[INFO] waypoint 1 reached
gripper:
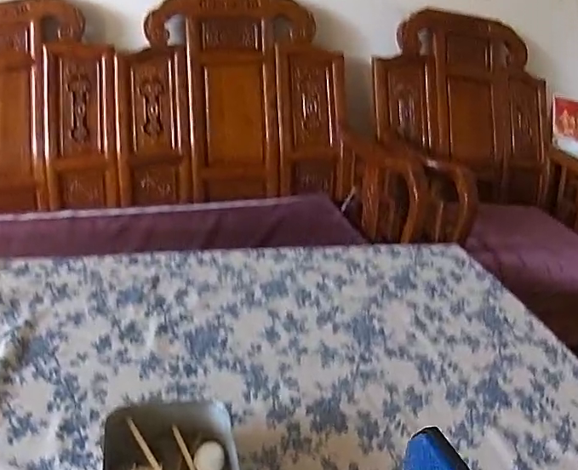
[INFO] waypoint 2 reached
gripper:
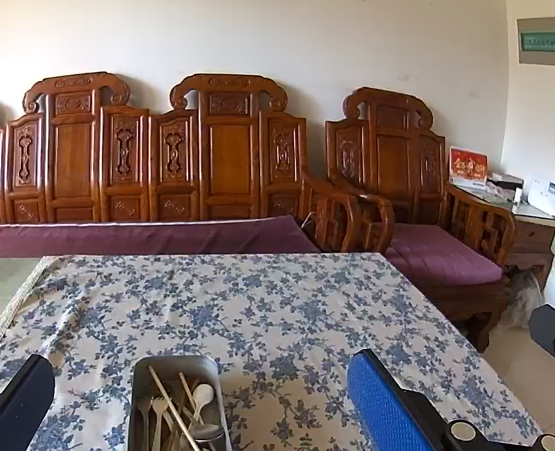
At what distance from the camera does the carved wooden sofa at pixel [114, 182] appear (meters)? That's 1.48 m.
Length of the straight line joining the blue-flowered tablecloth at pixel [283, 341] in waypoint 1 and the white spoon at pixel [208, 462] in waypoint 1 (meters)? The distance is about 0.26 m.
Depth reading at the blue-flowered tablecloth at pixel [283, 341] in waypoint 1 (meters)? I'd say 0.71 m.
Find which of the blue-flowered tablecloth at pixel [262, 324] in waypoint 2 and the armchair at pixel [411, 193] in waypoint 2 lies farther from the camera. It would be the armchair.
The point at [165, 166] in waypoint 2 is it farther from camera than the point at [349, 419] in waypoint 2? Yes
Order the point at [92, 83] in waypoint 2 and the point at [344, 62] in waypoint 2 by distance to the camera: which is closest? The point at [92, 83] in waypoint 2 is nearer.
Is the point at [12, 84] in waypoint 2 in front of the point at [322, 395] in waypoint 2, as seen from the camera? No
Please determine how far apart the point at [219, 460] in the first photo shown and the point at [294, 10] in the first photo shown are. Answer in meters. Close to 1.40 m.
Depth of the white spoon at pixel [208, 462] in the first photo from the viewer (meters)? It's 0.47 m away.
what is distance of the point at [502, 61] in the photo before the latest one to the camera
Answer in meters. Roughly 1.70 m.
